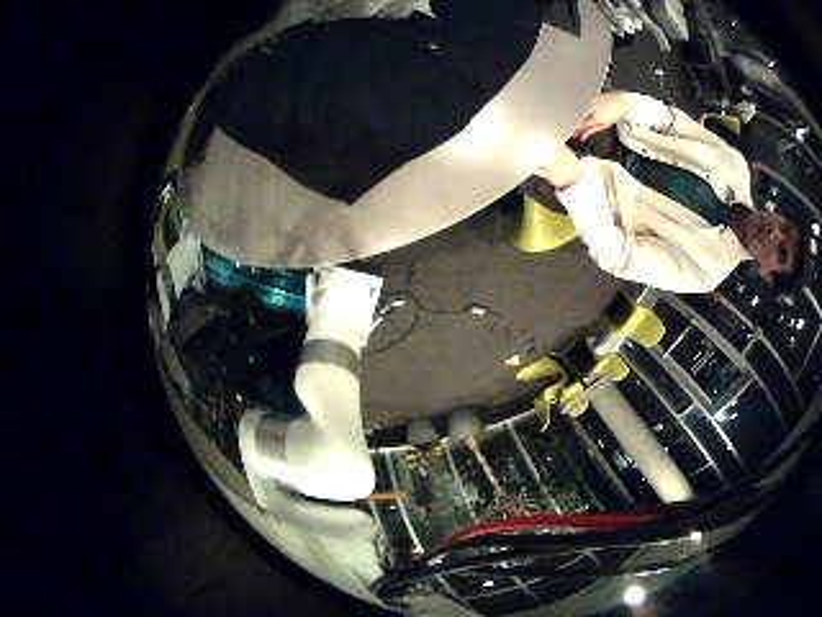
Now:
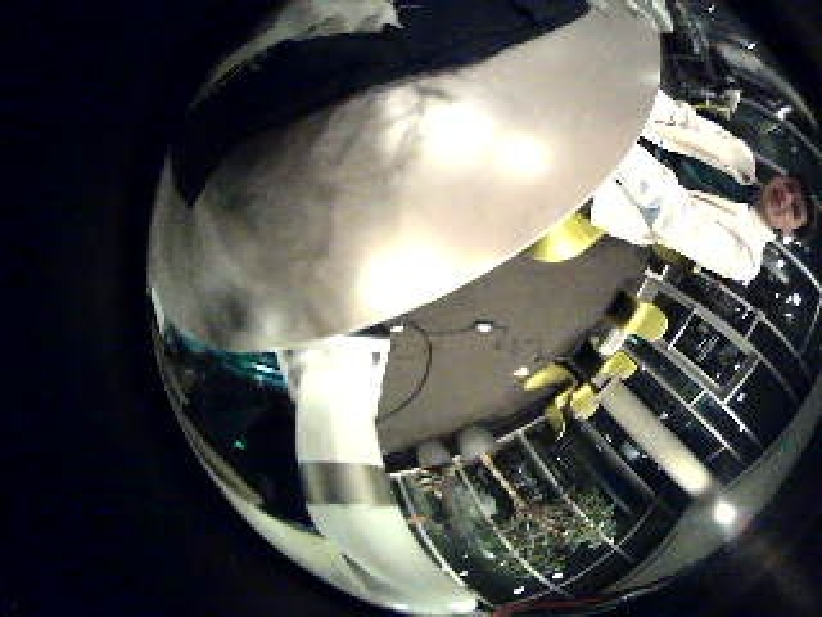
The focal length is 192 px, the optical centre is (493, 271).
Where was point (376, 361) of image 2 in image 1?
[371, 294]
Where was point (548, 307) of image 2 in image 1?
[542, 299]
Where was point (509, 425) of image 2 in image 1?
[499, 414]
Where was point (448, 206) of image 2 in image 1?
[410, 198]
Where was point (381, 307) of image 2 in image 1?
[376, 246]
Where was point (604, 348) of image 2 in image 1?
[600, 348]
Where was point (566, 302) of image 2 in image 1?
[561, 297]
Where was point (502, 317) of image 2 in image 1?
[498, 304]
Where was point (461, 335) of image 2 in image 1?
[457, 316]
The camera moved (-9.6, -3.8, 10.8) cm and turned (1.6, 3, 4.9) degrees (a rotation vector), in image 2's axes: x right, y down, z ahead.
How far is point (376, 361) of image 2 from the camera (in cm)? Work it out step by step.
Match in image 1: (371, 294)
Lens distortion: too large to triangulate
Depth by eye ~ 19.9 cm
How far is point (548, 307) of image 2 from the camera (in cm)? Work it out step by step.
Match in image 1: (542, 299)
Lens distortion: small
Without the rotation = (542, 299) rotated by (-1.6, -3, -4.9) degrees = (534, 300)
Shift in x = 534 - 548 = -14 px
Pixels from centre = 534 - 493 = 41 px
Depth = (focal length * move right - pixels from centre * move ahead) / shift = (192 * (-9.6) - 41 * 10.8) / (-14) = (-1843.2 - 442.8) / (-14) = -2286 / (-14) = 163.3 cm
